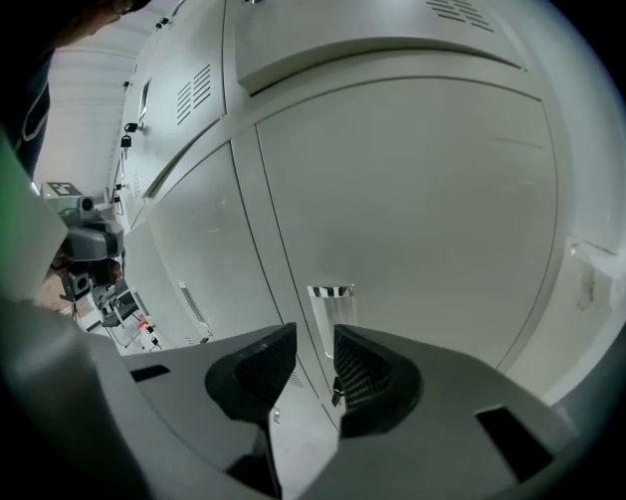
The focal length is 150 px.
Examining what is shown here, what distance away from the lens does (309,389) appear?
0.215 meters

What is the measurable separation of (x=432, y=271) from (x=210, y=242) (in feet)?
0.748

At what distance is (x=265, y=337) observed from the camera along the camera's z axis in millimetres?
77

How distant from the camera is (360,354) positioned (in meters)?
0.075

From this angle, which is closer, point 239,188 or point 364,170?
point 364,170

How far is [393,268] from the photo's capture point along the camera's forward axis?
0.106m

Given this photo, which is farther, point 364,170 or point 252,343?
point 364,170

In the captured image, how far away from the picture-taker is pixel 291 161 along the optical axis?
104 millimetres

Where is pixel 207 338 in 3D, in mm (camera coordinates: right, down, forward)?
(-244, 206, 277)

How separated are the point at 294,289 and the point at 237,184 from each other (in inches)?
4.49

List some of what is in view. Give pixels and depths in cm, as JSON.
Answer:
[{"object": "grey locker door", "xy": [412, 192], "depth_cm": 8.6}]

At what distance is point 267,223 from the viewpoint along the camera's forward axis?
128 millimetres

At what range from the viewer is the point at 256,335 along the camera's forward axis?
7.9cm

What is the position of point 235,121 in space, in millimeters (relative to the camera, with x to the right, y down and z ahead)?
(-72, -119, 105)

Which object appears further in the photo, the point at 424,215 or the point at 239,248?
the point at 239,248

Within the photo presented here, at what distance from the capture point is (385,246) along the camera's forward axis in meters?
0.103

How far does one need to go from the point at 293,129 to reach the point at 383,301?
0.155 meters

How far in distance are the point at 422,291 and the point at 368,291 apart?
4.4cm
